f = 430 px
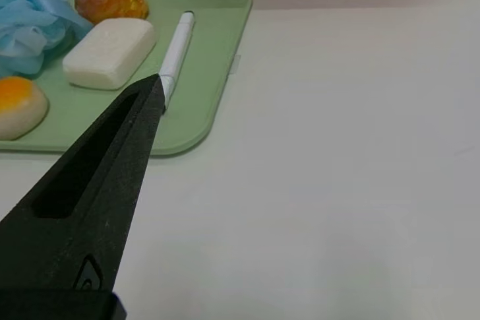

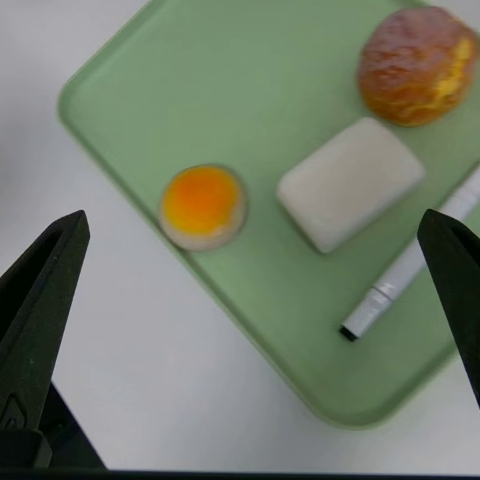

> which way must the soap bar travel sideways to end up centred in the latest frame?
left
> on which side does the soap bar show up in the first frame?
left
